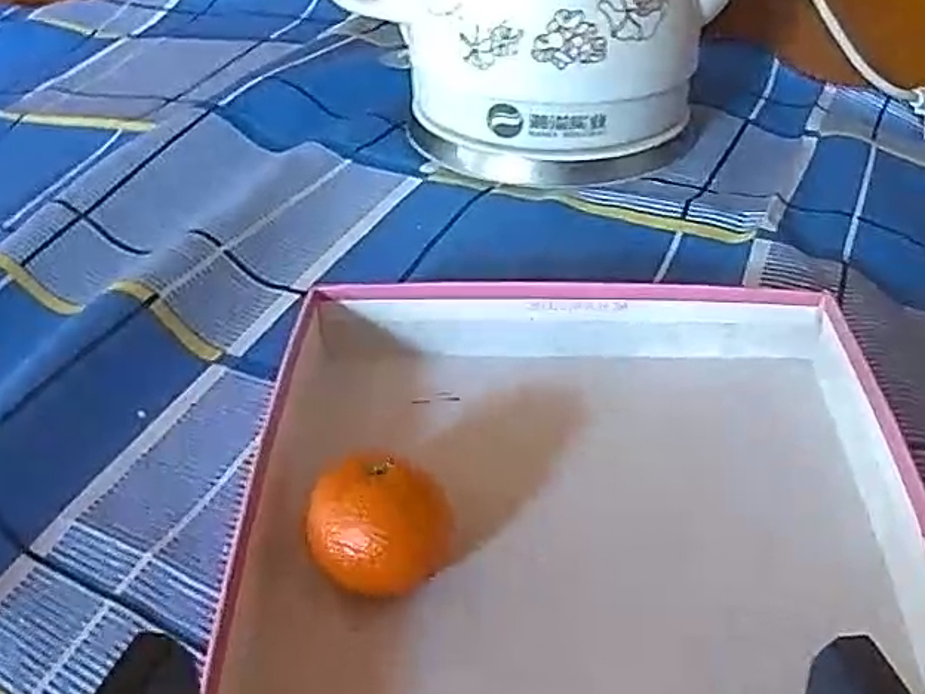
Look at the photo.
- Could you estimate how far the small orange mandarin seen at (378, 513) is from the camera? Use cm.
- approximately 23.0 centimeters
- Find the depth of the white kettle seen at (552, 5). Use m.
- approximately 0.381 meters
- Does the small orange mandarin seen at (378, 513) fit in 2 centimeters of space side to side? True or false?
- false
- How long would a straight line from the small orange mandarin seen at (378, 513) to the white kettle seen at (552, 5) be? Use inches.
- approximately 10.2 inches
